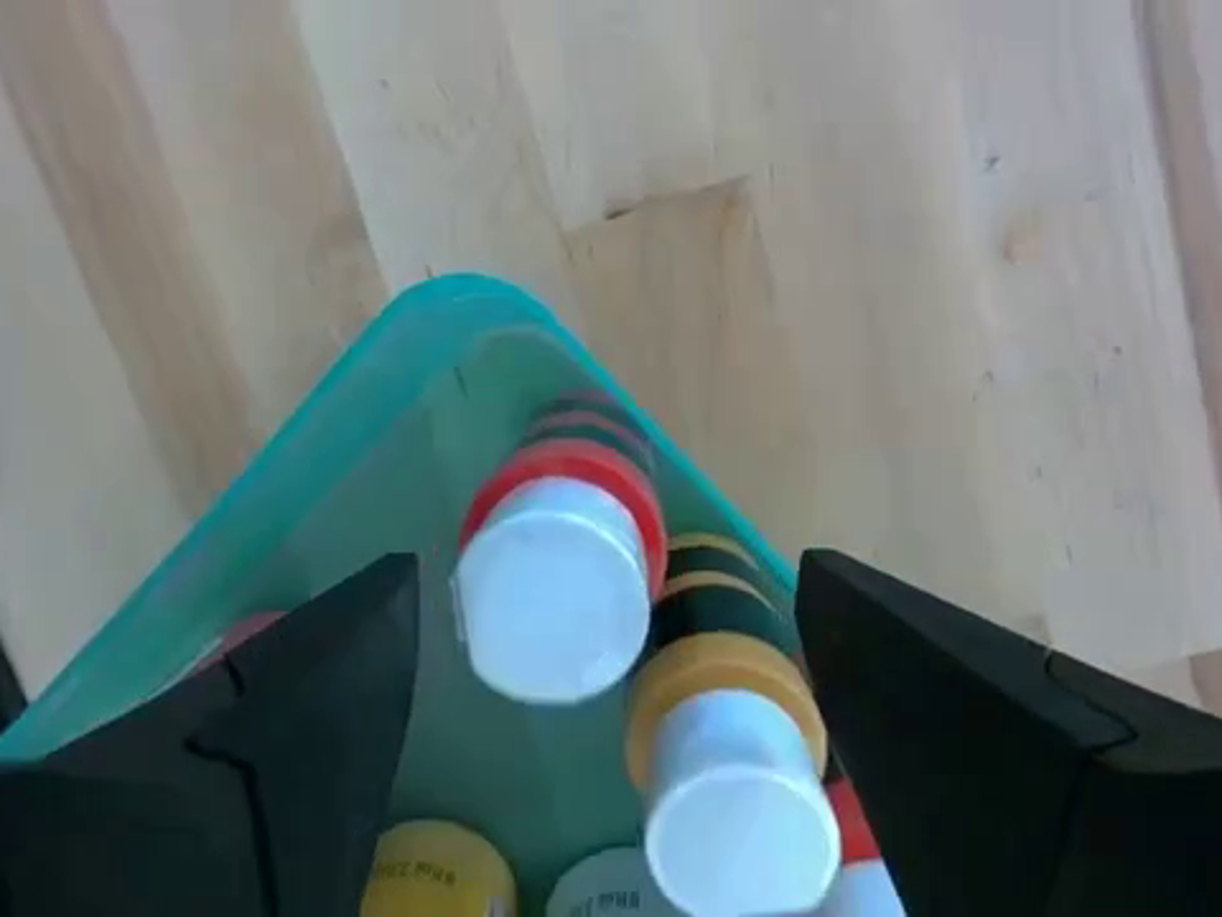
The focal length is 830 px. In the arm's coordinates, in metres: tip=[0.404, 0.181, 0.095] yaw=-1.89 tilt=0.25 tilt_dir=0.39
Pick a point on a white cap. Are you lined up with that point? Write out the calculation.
White cap: at (551, 589)
Going straight down, the gripper lands at: (631, 591)
Gap right in the image ≈ -0.011 m
Gap up in the image ≈ 0.001 m
Image right, in the arm's axes = (cos(yaw), sin(yaw)) = (cos(-1.89), sin(-1.89)) = (-0.314, -0.949)
Image up, in the arm's axes = (-sin(yaw), cos(yaw)) = (0.949, -0.314)
Move = gap right × image right + gap up × image up = -0.011 × (-0.314, -0.949) + 0.001 × (0.949, -0.314) = (0.004, 0.010) m
New position = tip + move = (0.404, 0.181) + (0.004, 0.010) = (0.408, 0.191) m
Distance to move = √(0.004² + 0.010²) = 0.011 m
Lined up (within 0.02 m)? 0.011 < 0.02, so yes
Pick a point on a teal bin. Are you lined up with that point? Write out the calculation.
Teal bin: at (355, 492)
Going straight down, the gripper lands at: (631, 591)
Gap right in the image ≈ -0.078 m
Gap up in the image ≈ -0.011 m, after correcting for the viewing angle (in raw pixels, the point is above the landing spot)
Image right, in the arm's axes = (cos(yaw), sin(yaw)) = (cos(-1.89), sin(-1.89)) = (-0.314, -0.949)
Image up, in the arm's axes = (-sin(yaw), cos(yaw)) = (0.949, -0.314)
Move = gap right × image right + gap up × image up = -0.078 × (-0.314, -0.949) + (-0.011) × (0.949, -0.314) = (0.014, 0.077) m
New position = tip + move = (0.404, 0.181) + (0.014, 0.077) = (0.418, 0.258) m
Distance to move = √(0.014² + 0.077²) = 0.078 m
Lined up (within 0.02 m)? 0.078 ≥ 0.02, so no
